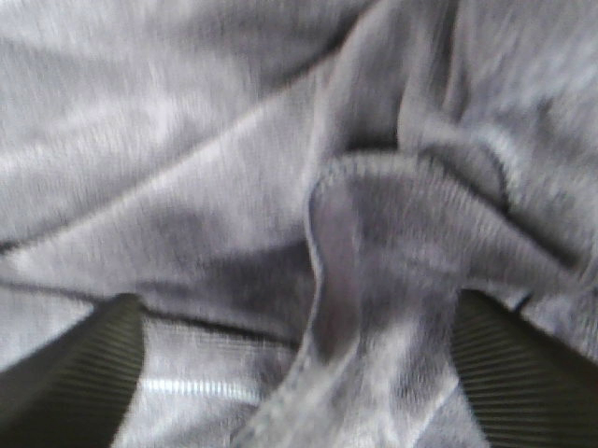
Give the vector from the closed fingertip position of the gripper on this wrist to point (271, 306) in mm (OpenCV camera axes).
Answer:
(-9, 4, 41)

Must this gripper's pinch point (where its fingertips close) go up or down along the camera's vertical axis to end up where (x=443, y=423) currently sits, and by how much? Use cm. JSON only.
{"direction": "down", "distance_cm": 3.9}

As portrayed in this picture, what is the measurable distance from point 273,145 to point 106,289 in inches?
2.97

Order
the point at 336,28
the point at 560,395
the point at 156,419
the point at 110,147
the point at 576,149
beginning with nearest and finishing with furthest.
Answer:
the point at 560,395
the point at 576,149
the point at 336,28
the point at 110,147
the point at 156,419

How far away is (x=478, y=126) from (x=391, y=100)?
0.023 meters

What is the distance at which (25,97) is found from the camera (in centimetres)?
14.3

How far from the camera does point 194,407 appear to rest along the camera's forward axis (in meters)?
0.166

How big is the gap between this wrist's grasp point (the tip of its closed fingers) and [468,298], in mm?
43

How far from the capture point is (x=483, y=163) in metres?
0.118

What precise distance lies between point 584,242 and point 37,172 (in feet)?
0.492

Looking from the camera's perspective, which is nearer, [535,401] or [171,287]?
[535,401]

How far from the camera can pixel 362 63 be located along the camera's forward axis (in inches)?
4.62

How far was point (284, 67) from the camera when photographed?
5.16 inches

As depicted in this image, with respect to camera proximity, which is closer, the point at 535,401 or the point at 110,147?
the point at 535,401

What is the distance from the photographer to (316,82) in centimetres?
12.8

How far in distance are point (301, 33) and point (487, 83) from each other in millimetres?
49

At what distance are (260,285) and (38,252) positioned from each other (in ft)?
0.232

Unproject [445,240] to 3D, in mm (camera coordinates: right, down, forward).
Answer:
(42, 10, 132)

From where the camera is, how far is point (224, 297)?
0.526 ft

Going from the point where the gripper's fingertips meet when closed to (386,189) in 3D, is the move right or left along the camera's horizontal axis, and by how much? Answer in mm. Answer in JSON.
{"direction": "right", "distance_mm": 25}

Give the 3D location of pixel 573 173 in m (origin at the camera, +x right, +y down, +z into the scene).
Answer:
(0.061, -0.007, 0.102)

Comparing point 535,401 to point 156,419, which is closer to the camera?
point 535,401

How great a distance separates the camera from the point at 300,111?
0.431 ft

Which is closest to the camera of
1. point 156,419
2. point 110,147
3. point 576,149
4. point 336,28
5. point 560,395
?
point 560,395

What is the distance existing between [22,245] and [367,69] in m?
0.120

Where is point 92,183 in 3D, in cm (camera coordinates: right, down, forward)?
(-6.3, -0.6, 14.3)

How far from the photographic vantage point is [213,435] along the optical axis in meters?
0.166
